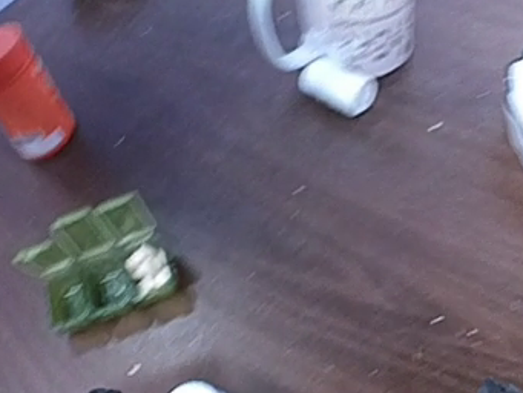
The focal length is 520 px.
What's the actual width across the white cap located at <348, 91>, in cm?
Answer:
3.0 cm
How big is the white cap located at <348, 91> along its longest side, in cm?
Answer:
6.0 cm
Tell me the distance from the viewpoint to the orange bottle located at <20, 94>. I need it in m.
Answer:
0.364 m
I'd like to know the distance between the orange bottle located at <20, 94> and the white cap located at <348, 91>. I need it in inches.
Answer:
9.9 in
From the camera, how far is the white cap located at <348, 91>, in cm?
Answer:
38.0 cm
